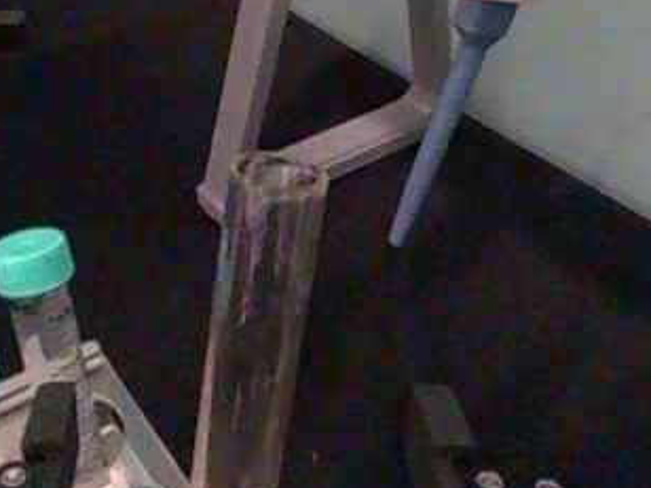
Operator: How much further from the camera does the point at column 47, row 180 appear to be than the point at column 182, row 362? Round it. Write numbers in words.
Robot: Three inches
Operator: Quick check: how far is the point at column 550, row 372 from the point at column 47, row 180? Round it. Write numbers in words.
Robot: Ten inches
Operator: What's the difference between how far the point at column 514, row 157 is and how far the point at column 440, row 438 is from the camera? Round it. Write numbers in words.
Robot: Thirteen inches
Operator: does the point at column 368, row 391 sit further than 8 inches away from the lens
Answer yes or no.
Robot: Yes
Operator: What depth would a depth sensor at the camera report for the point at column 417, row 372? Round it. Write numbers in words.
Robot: Fourteen inches
